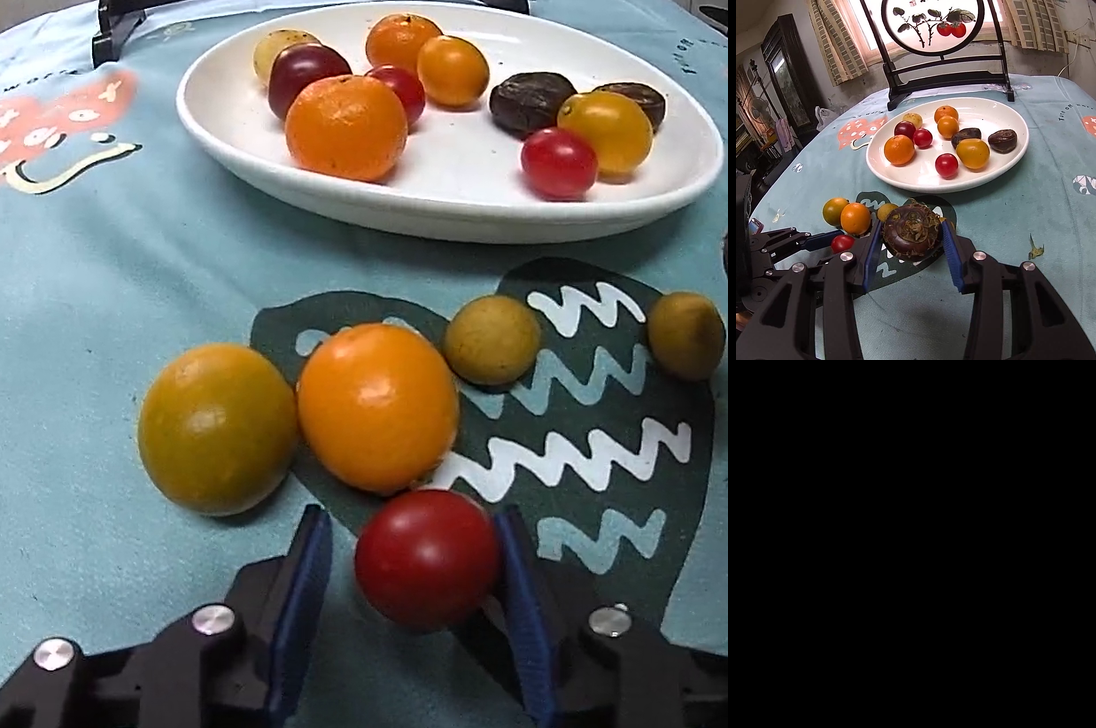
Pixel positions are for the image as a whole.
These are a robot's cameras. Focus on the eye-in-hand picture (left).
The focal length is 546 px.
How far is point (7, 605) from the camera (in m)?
0.102
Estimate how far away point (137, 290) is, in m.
0.166
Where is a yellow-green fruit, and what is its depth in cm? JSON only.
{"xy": [217, 428], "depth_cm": 10.7}
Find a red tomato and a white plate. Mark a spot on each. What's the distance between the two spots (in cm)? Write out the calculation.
Red tomato: pixel (428, 560), depth ~ 9.9 cm
White plate: pixel (667, 84), depth ~ 24.7 cm
Difference in the image plane ~ 24.3 cm
Depth difference = 24.7 - 9.9 = 14.8 cm
Total distance = sqrt(difference in the image plane**2 + depth difference**2) = sqrt(24.3**2 + 14.8**2) = 28.5 cm
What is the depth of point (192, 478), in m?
0.106
